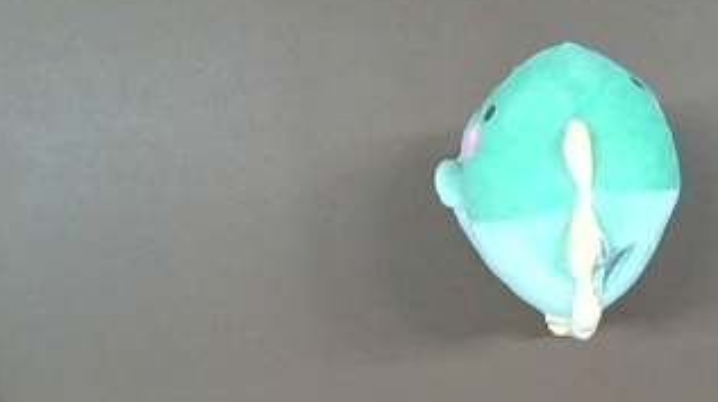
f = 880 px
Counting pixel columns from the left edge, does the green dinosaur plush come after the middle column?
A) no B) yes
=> B)
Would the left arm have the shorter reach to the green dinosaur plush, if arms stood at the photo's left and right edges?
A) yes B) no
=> B)
